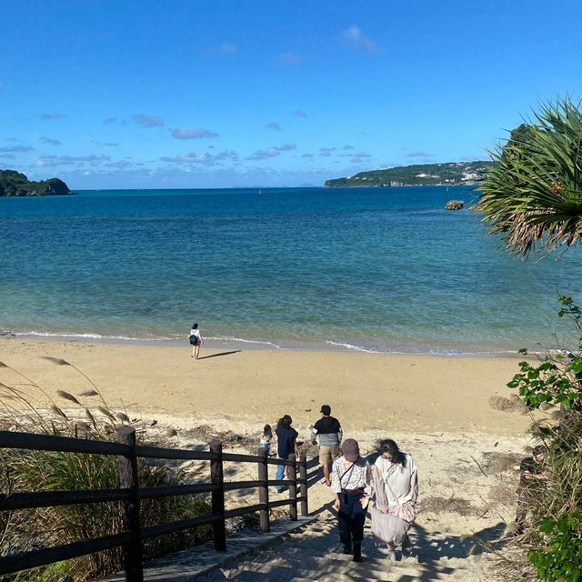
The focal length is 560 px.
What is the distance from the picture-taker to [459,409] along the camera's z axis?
13547 mm

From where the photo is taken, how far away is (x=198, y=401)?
14.2 meters

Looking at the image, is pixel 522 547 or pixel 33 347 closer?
pixel 522 547

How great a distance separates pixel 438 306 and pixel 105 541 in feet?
76.0

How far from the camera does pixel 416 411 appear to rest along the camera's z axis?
44.0ft

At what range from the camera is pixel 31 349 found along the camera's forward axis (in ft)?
63.0

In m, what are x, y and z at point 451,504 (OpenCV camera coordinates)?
(2.54, 3.38, 8.84)

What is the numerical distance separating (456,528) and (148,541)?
5.20m

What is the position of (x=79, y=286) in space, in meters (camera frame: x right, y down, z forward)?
(-11.85, -0.23, 31.27)

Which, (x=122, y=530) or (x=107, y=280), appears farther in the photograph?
(x=107, y=280)

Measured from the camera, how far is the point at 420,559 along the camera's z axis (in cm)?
645

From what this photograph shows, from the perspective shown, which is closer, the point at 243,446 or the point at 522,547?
the point at 522,547

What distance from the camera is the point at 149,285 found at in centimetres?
3134

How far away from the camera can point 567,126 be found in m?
5.34

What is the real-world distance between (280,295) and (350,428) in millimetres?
16056

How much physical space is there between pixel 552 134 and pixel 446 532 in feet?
18.3

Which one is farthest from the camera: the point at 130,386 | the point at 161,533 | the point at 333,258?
the point at 333,258

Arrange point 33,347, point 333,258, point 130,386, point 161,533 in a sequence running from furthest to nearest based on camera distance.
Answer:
point 333,258 → point 33,347 → point 130,386 → point 161,533

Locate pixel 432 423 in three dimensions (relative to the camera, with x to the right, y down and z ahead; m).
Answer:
(3.22, 3.02, 12.71)

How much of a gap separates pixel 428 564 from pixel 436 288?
24.5m

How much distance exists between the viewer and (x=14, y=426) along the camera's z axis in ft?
17.9

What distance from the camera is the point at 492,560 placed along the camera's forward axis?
505cm

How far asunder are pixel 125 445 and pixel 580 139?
15.1 feet
